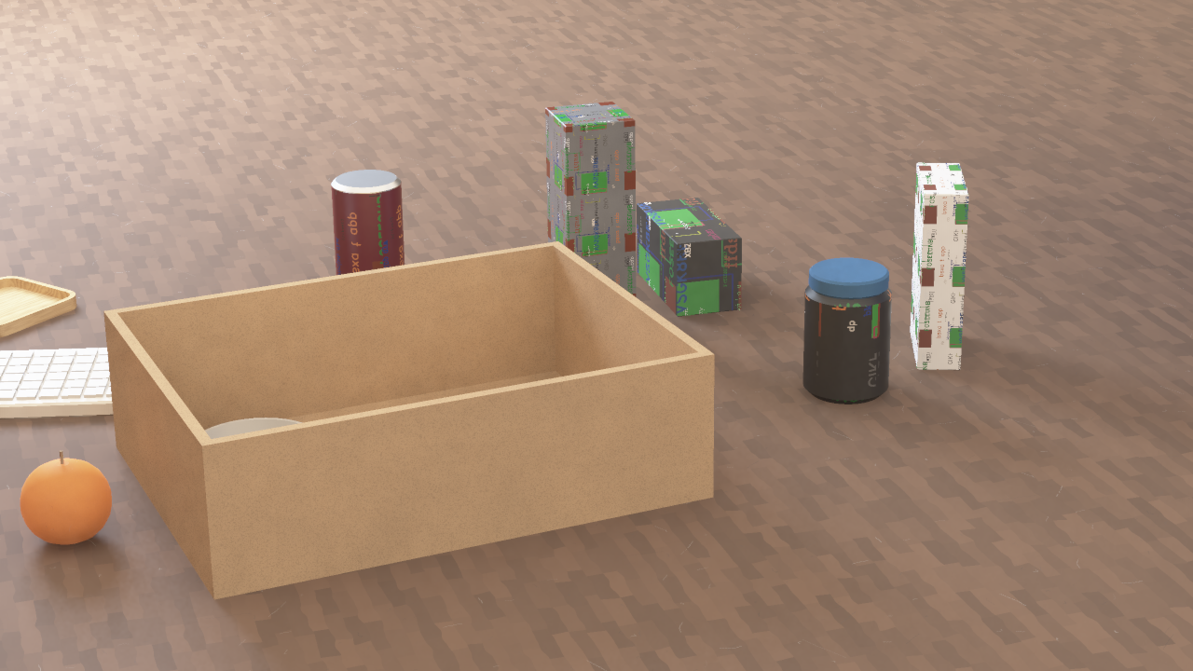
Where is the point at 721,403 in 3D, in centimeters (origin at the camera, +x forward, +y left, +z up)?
(197.9, -10.7, -5.9)

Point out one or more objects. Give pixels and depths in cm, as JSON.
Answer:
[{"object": "can", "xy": [367, 221], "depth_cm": 217.1}]

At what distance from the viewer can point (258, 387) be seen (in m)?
1.93

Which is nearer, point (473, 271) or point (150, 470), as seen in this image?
point (150, 470)

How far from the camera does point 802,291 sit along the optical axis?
2.24 m

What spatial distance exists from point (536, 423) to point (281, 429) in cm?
19.6

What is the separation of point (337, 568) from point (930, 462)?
19.48 inches

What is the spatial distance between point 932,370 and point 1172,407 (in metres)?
0.21

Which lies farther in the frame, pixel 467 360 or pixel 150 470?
pixel 467 360

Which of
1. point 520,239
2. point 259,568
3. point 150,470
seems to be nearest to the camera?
point 259,568

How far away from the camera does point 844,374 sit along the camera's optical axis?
1959 mm

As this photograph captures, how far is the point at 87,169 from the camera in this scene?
8.703 feet

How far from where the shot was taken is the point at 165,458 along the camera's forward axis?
1730 mm

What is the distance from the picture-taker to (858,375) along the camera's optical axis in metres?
1.96

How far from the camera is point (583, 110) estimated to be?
6.920 ft

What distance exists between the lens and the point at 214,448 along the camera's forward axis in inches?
63.50

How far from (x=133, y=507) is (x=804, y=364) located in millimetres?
583

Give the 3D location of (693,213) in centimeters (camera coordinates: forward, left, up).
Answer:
(223.7, -9.4, 11.8)
